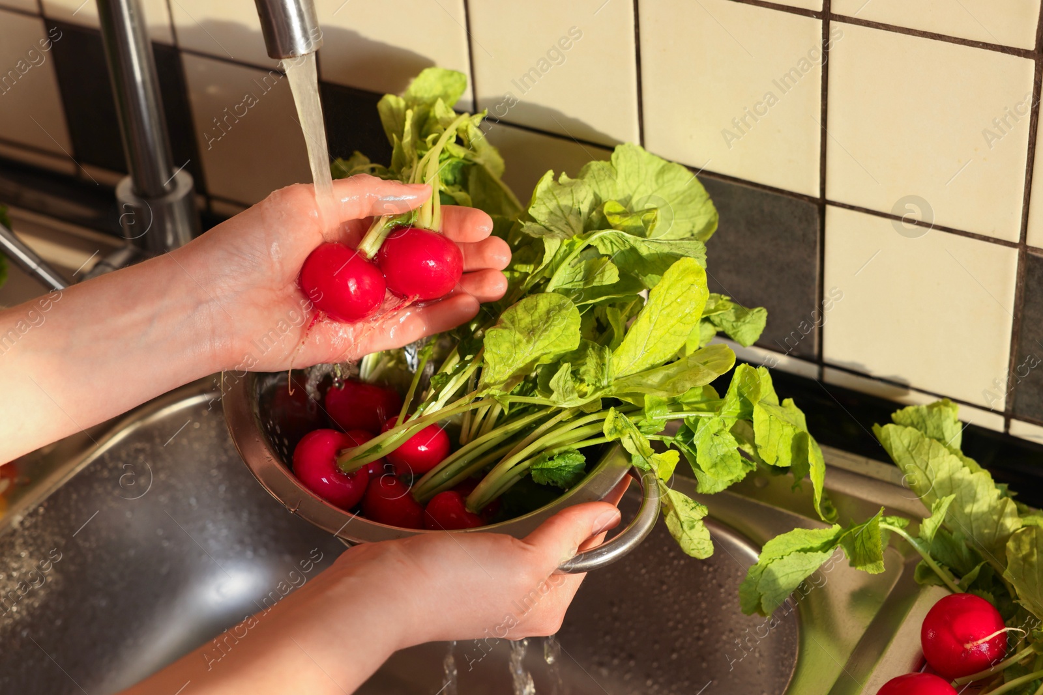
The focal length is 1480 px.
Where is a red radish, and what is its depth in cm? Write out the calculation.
Location: (963, 636)
Edges: (923, 651), (1002, 619)
Size in pixels = √((1002 - 923)² + (651 - 619)²) = 85 px
True size ≈ 3.4 cm
Distance from the camera = focal length × true size / size in pixels = 1480 × 3.4 / 85 = 59.2 cm
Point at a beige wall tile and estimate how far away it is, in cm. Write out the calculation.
Location: (928, 128)
Edges: (830, 70), (1022, 184)
Size in pixels = √((1022 - 830)² + (184 - 70)²) = 223 px
True size ≈ 9.1 cm
Distance from the camera = focal length × true size / size in pixels = 1480 × 9.1 / 223 = 60.4 cm
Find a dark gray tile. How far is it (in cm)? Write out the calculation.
Location: (769, 262)
Edges: (731, 182), (808, 357)
Size in pixels = √((808 - 731)² + (357 - 182)²) = 191 px
True size ≈ 8.7 cm
Distance from the camera = focal length × true size / size in pixels = 1480 × 8.7 / 191 = 67.4 cm
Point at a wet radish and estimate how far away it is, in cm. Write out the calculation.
Location: (342, 283)
Edges: (306, 258), (379, 307)
Size in pixels = √((379 - 306)² + (307 - 258)²) = 88 px
True size ≈ 3.8 cm
Distance from the camera = focal length × true size / size in pixels = 1480 × 3.8 / 88 = 63.9 cm
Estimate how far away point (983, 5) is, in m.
0.567
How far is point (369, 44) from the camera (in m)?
0.729
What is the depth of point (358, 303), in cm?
63.6
